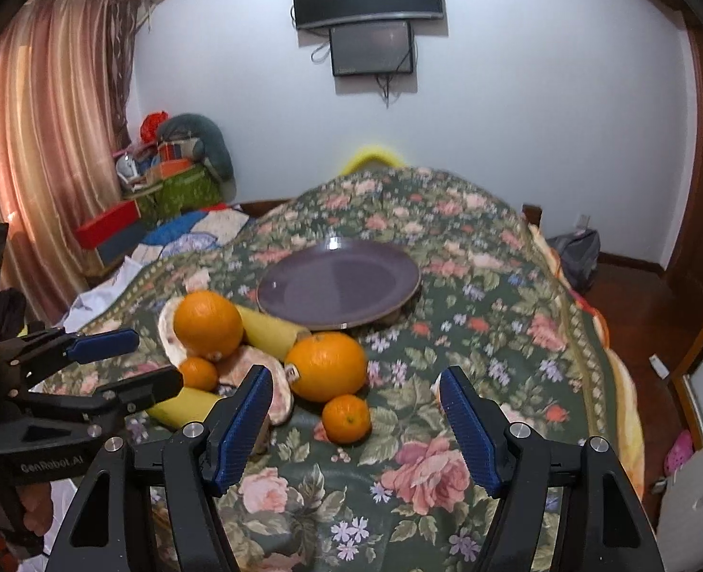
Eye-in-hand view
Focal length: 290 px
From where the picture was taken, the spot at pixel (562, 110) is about 1.02m away.
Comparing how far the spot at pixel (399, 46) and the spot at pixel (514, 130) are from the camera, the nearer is the spot at pixel (399, 46).
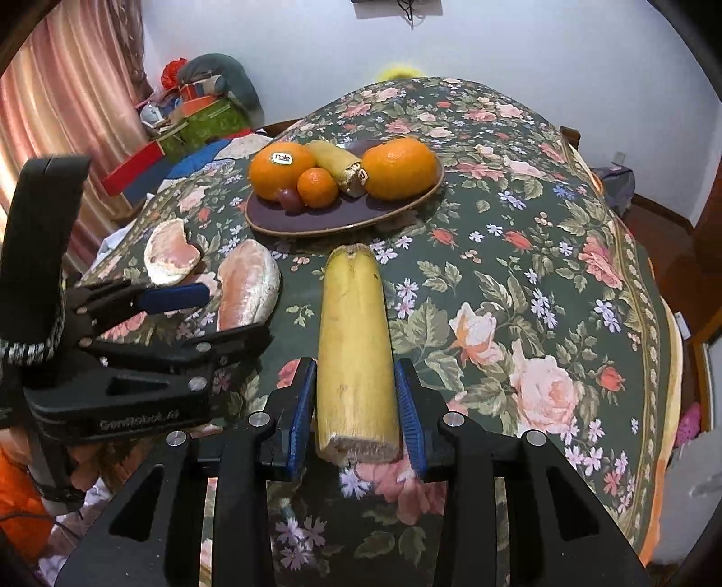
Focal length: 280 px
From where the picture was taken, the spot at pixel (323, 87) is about 1.20m away.
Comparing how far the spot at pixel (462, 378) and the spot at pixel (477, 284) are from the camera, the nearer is the spot at pixel (462, 378).
